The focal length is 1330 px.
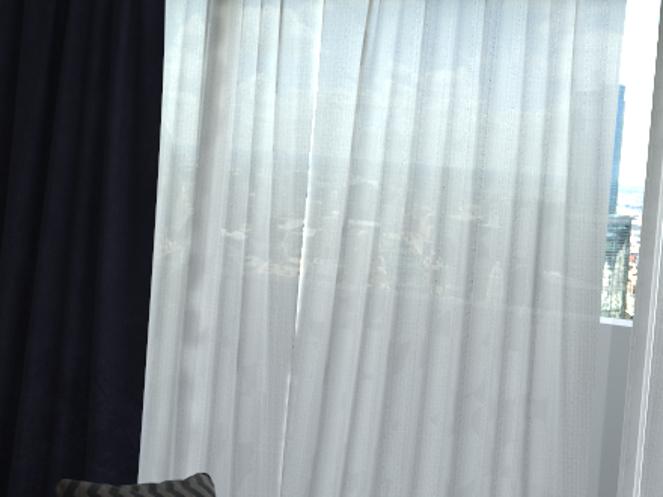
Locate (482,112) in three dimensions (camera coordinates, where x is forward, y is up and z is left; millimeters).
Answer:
(4692, 479, -526)

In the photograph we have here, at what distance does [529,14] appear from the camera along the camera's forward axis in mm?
4653

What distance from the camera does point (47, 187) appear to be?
208 inches

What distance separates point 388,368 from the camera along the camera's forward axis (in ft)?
15.9

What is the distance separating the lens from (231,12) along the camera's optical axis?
5.13 m

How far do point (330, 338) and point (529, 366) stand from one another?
73 cm

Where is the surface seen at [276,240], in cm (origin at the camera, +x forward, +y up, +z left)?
(503, 3, 21)

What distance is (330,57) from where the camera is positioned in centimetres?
495

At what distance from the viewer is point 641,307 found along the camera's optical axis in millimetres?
4626

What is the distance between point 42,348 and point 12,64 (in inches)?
46.9

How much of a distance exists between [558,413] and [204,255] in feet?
4.77

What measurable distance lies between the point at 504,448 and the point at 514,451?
0.04 metres

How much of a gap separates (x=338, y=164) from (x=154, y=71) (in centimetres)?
84

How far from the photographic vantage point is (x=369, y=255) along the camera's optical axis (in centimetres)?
492

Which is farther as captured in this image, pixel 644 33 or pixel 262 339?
pixel 262 339

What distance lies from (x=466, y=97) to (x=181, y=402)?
1.60 m

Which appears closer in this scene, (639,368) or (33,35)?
(639,368)

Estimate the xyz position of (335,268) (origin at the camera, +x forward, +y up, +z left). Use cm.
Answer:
(500, -7, -1)

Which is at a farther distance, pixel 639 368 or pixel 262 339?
pixel 262 339

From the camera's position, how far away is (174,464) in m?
5.20

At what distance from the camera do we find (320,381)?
5.02 metres
